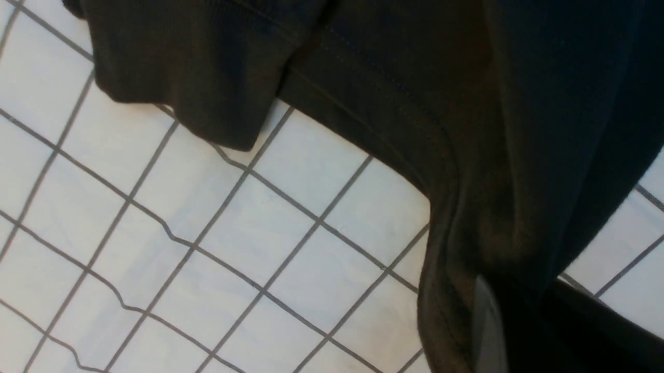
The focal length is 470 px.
Camera-to-point (x=402, y=178) range? Use a full sentence.
The depth of point (x=402, y=178) is 204 millimetres.
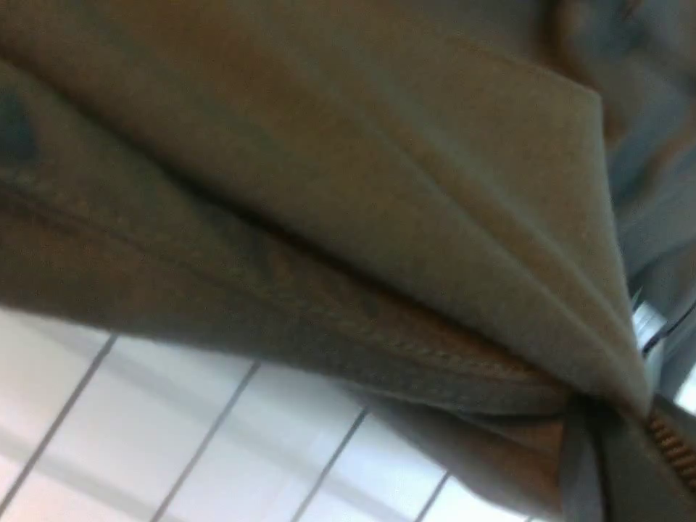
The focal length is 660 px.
Camera-to-point (x=216, y=137) range? Use a full sentence.
The depth of point (x=216, y=137) is 176 millimetres.
